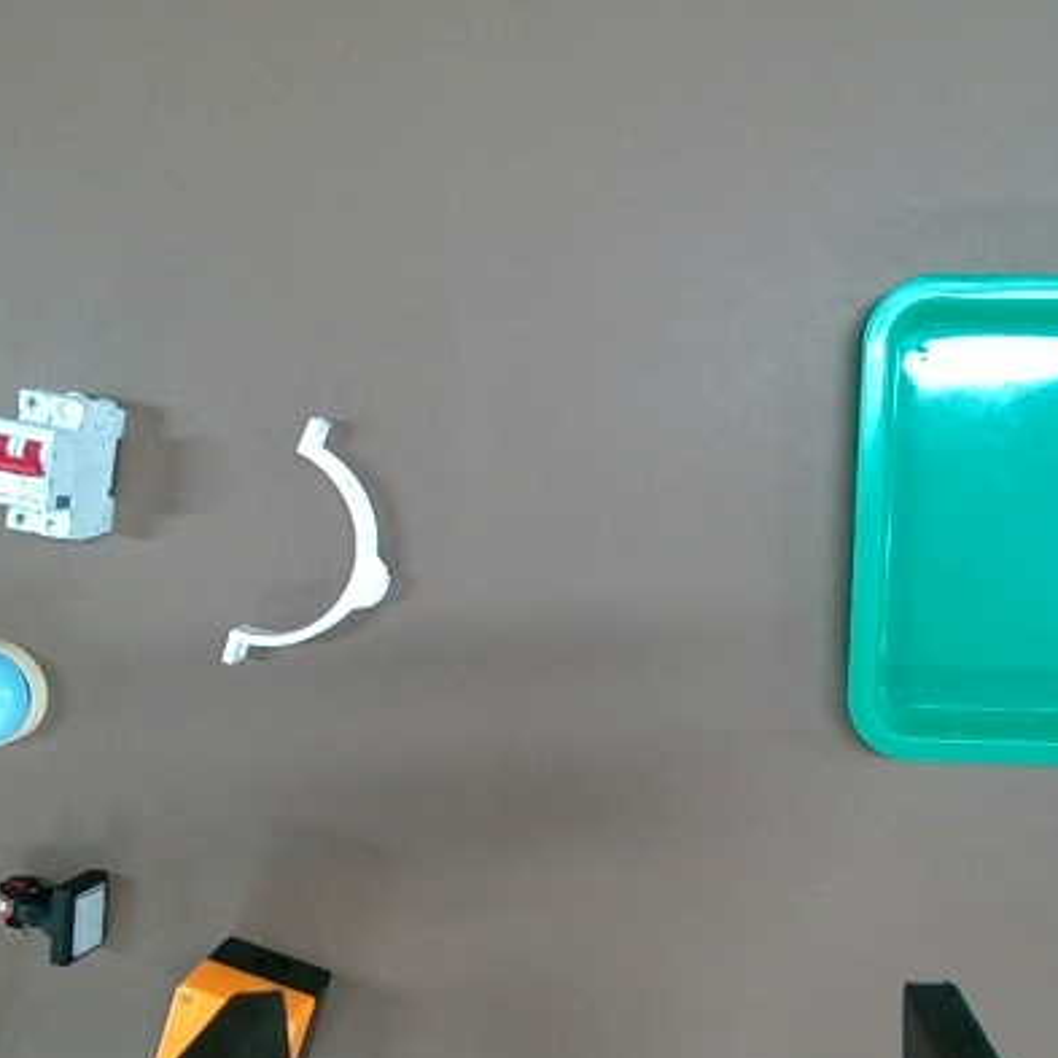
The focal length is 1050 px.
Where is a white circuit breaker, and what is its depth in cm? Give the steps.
Position in the image: (47, 461)
Opposite edges: (41, 534), (56, 395)
Apparent span = sqrt((56 - 41)**2 + (534 - 395)**2) = 140 px
Actual span ~ 7.6 cm
Depth = focal length * actual span / apparent span = 1050 * 7.6 / 140 = 57.0 cm
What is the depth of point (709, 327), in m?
0.579
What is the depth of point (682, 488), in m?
0.594
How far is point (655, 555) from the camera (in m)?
0.600
